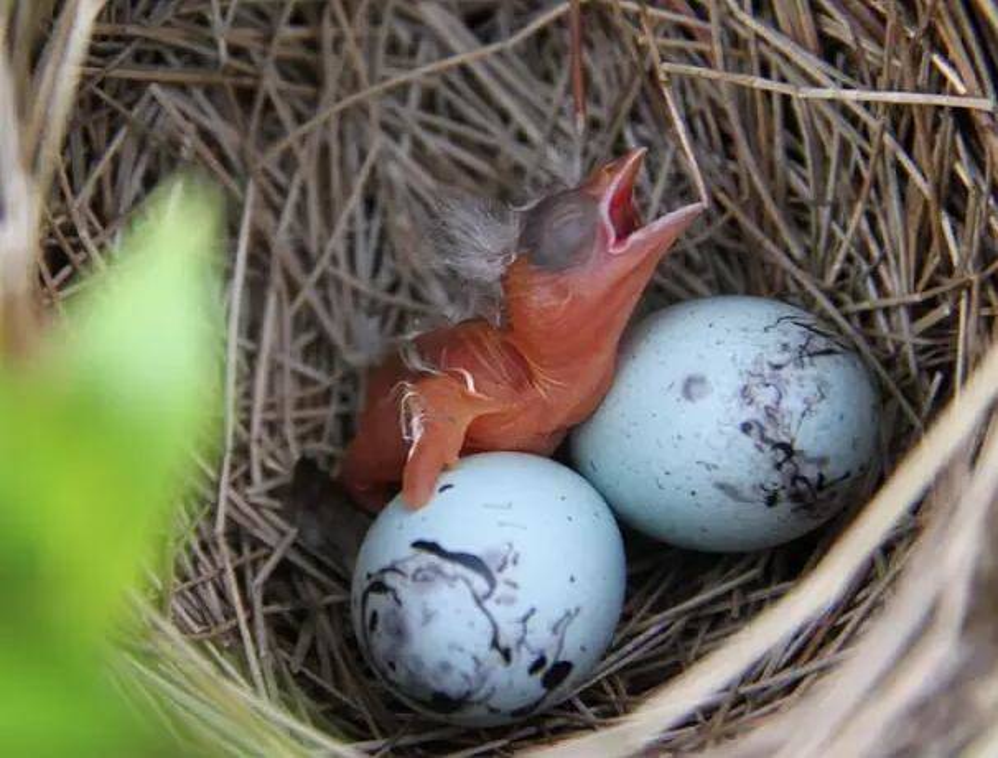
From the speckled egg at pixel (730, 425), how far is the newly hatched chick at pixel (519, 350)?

2.0 cm

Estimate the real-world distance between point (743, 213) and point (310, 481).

4.2 cm

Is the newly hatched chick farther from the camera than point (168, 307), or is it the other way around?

the newly hatched chick

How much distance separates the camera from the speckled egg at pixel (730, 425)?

14.1 cm

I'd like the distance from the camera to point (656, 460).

14.3 cm

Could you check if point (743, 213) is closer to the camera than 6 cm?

no

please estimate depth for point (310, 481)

16.1 cm

